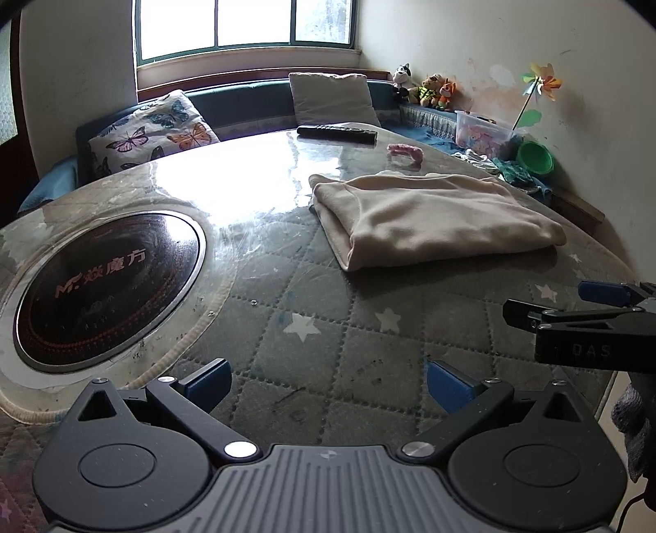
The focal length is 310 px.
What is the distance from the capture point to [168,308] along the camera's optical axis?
8.31 inches

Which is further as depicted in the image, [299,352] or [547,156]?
[547,156]

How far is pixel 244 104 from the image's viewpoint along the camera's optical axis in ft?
5.267

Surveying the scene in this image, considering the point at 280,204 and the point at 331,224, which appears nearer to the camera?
the point at 331,224

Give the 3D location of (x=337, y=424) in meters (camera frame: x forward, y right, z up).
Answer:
(0.154, 0.004, -0.074)

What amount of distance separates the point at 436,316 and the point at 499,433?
0.161 m

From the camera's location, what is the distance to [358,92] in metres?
1.807

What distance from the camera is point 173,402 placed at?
7.9 centimetres

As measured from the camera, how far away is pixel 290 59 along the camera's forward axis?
7.001 ft

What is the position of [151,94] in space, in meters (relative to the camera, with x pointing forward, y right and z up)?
(1.524, -1.242, 1.342)

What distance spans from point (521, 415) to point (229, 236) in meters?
0.276

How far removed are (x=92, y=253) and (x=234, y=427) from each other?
27.1 centimetres

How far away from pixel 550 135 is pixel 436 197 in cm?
179.8

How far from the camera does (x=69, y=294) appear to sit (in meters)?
0.215

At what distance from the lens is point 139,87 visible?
1645mm

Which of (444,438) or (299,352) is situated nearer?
(444,438)

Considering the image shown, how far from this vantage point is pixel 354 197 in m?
0.300

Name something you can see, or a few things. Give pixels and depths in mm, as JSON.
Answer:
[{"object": "quilted round table", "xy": [328, 328], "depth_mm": 205}, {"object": "black remote", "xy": [336, 133], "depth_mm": 571}, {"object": "cream garment", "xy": [431, 219], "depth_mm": 278}, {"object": "dark round hob plate", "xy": [107, 283], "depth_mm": 229}]
